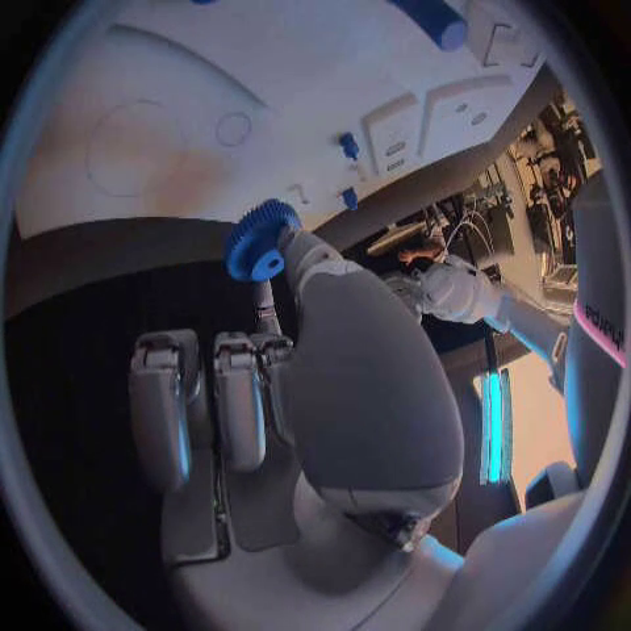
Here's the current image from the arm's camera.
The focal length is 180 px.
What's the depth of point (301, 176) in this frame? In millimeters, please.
172 mm

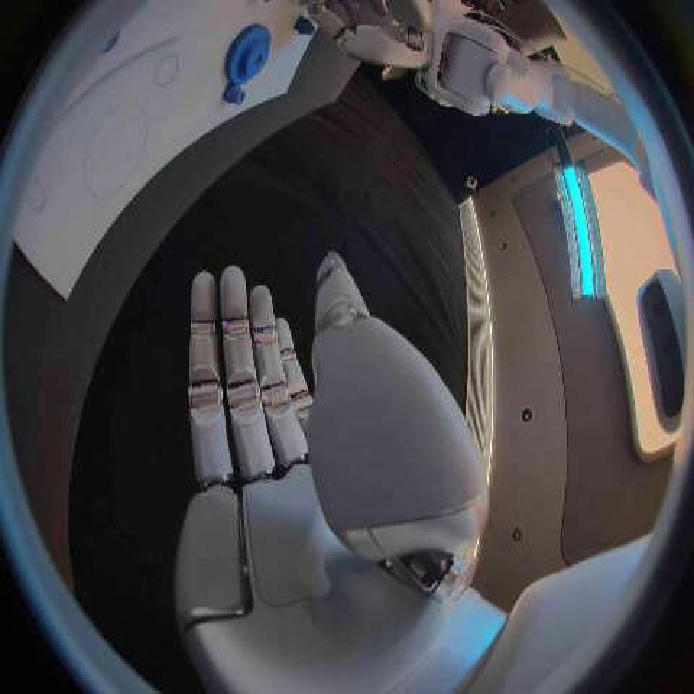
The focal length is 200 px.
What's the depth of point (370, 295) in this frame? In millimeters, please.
671 mm

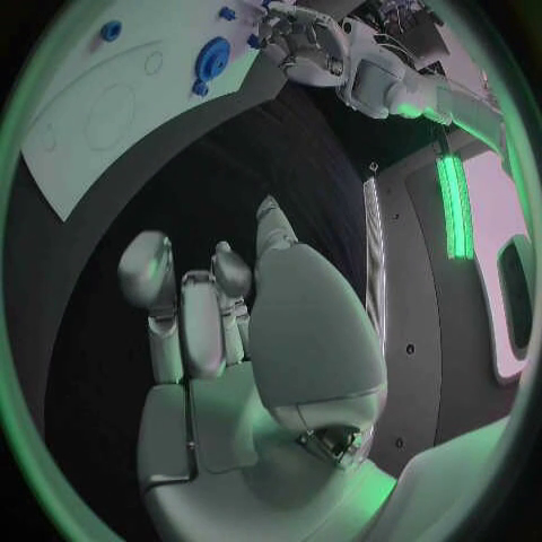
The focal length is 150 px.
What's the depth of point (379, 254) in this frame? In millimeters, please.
1517 mm

